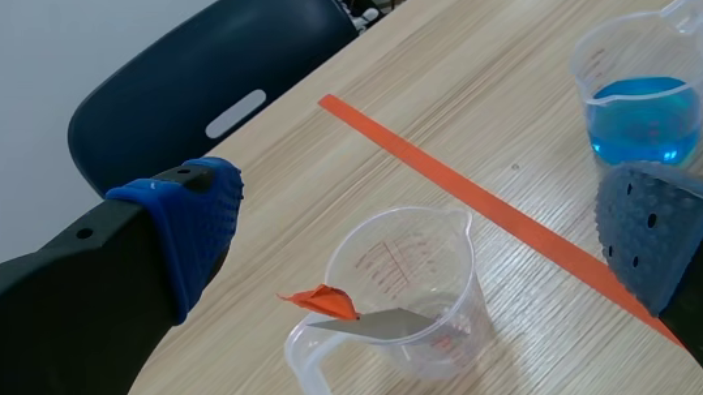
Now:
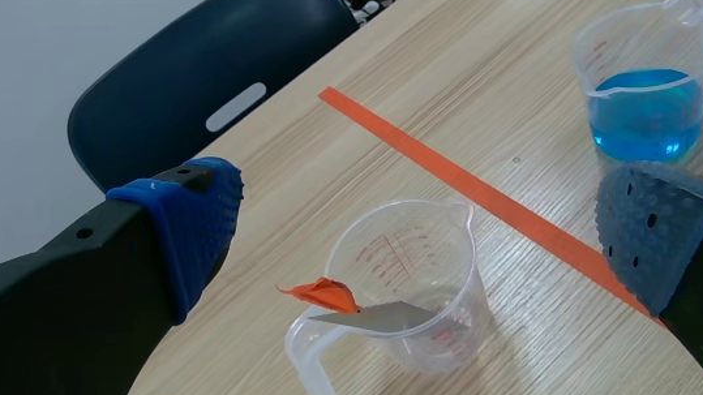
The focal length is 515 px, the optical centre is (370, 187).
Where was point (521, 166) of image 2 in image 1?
[519, 173]
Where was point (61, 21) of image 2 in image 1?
[62, 28]
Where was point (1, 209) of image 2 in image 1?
[1, 215]
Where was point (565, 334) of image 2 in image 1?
[564, 341]
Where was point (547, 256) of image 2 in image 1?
[545, 262]
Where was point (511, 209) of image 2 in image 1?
[510, 216]
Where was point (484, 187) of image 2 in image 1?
[483, 193]
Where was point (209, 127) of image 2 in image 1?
[209, 133]
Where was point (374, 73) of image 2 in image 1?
[374, 80]
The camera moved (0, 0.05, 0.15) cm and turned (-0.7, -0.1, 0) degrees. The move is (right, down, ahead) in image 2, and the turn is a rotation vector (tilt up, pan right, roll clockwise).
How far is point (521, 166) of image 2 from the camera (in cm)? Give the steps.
In image 1: (519, 173)
Lens distortion: small
Without the rotation = (519, 173) rotated by (0.7, 0.1, 0) degrees = (520, 167)
Shift in x = 520 - 521 = -1 px, too small to triangulate
Estimated depth ≈ 42.2 cm
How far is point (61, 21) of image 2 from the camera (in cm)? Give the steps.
In image 1: (62, 28)
Lens distortion: small
Without the rotation = (62, 28) rotated by (0.7, 0.1, 0) degrees = (62, 21)
Shift in x = 62 - 61 = 1 px, too small to triangulate
Estimated depth ≈ 102.1 cm
